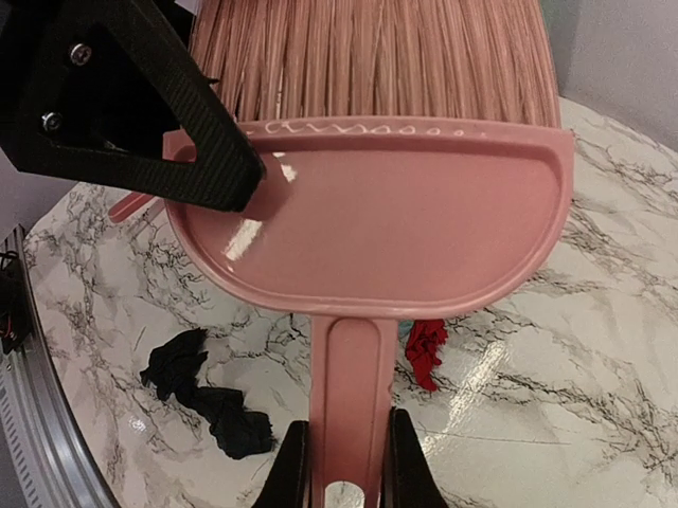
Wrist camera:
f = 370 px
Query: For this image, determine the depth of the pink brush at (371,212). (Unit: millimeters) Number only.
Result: 91
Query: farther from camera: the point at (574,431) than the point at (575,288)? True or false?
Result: False
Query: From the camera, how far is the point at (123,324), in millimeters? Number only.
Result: 351
